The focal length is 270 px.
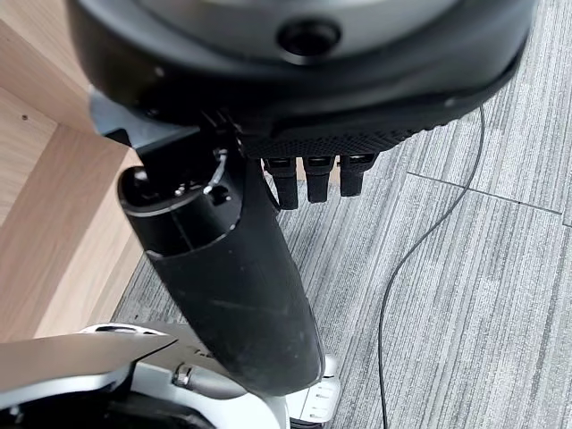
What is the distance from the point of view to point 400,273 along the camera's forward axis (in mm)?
527

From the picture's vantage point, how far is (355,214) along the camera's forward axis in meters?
0.562

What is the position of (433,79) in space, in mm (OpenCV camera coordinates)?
(27, -26, 49)

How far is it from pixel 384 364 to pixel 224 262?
52.2cm

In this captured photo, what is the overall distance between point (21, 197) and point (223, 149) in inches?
28.79

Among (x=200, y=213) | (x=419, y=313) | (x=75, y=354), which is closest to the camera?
(x=200, y=213)

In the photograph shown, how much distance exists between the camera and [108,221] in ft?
1.799

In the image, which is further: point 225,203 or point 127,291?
point 127,291

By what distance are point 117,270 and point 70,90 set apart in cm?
32.4

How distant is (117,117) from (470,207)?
63.7 cm

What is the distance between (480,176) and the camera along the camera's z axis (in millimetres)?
561

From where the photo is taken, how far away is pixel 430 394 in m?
0.471

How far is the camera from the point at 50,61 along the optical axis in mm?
337

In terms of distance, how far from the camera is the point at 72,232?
544 millimetres

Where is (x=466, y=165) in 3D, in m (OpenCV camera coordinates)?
(0.379, -0.122, 0.568)

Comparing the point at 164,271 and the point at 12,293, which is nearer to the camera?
the point at 164,271

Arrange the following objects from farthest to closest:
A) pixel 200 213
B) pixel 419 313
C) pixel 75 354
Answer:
1. pixel 419 313
2. pixel 75 354
3. pixel 200 213

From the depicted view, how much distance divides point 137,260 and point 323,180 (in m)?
0.575

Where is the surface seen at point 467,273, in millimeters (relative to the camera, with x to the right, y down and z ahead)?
(348, 96, 516)

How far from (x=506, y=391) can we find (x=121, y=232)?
76.2cm

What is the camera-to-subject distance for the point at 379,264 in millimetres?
534

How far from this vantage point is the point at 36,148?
56.0cm

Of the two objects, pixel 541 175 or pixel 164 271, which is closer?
pixel 164 271
